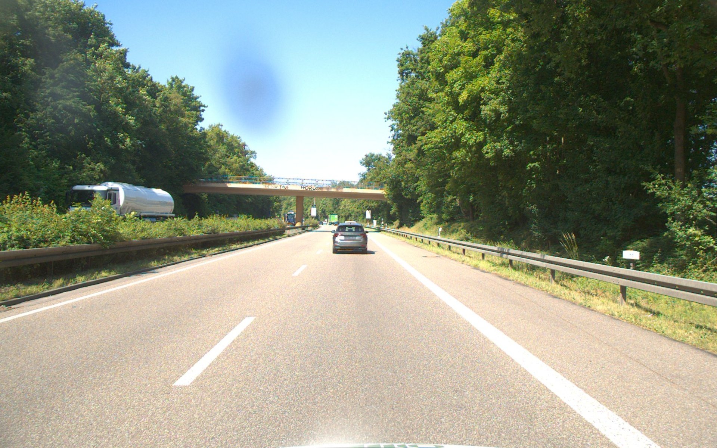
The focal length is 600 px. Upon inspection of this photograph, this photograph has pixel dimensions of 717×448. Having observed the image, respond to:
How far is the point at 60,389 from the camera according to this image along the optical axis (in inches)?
214

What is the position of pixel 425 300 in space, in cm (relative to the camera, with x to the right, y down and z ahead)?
(123, 154, 1211)

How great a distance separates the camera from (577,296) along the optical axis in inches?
496

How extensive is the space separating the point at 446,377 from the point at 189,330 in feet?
13.3

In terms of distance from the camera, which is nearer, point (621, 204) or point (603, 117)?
point (603, 117)

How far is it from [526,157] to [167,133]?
5442cm

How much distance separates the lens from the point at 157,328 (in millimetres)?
8643

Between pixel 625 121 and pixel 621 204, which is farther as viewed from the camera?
pixel 621 204

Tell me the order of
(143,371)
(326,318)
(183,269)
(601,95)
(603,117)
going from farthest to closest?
(601,95)
(183,269)
(603,117)
(326,318)
(143,371)

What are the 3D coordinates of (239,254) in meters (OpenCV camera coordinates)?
(-5.73, 1.49, 27.67)

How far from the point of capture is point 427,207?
69.0 metres

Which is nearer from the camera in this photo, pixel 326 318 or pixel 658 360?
pixel 658 360

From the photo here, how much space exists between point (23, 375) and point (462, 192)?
42.5 m

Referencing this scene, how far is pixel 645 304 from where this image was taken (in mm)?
11329

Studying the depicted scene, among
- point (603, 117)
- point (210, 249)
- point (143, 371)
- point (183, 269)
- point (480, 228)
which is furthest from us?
point (480, 228)

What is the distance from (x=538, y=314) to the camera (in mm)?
10401

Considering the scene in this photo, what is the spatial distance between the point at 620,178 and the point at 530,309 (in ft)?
27.9

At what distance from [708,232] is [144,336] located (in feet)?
38.6

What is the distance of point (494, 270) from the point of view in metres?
19.2

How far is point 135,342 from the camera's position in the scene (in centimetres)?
765

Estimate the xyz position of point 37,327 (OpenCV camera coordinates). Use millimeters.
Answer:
(-4657, 1457, 8590)

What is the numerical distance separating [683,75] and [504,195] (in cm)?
1459

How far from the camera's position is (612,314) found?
10.4 meters
